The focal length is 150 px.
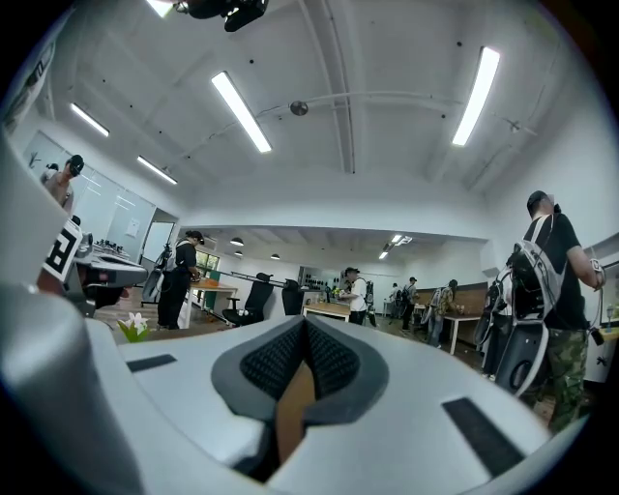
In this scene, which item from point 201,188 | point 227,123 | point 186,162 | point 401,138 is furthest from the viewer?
point 201,188

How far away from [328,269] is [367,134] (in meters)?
4.33

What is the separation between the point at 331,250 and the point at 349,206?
306.5 centimetres

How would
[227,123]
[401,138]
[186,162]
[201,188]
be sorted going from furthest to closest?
[201,188], [186,162], [227,123], [401,138]

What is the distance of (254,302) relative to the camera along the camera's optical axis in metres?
2.24

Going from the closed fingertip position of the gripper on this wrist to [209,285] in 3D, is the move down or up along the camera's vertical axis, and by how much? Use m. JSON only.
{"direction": "down", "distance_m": 0.680}

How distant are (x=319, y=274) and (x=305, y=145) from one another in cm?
419.1

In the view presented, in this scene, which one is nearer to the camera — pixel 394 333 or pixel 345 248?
pixel 394 333

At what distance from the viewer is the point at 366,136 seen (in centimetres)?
198.6

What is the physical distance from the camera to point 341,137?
6.925 feet

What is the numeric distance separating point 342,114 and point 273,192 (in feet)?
6.98

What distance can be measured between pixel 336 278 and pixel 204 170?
557.7cm

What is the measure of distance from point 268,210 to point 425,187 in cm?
321.6

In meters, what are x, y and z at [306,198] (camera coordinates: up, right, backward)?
(0.892, -0.017, -2.889)

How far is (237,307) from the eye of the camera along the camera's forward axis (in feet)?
8.32

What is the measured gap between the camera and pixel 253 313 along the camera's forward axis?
2.09 m

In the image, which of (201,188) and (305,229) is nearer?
(305,229)

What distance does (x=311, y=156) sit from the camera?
277.4 cm

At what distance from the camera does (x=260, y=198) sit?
3.29m

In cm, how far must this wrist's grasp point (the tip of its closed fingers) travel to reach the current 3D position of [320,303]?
321.8

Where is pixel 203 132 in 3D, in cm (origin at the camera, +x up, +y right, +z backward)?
(240.2, -226.2, -233.1)

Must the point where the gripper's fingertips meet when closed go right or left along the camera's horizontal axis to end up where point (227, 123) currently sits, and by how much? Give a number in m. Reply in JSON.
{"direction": "left", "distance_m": 1.545}

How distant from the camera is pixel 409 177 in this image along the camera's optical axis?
2.34 meters

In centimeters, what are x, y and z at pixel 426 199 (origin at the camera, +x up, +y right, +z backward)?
(77.0, 214.1, -213.5)

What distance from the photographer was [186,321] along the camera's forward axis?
5.427ft

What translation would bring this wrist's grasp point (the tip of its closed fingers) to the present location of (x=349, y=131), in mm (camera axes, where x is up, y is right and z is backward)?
(1784, 669, -1781)

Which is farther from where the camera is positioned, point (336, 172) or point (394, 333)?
point (394, 333)
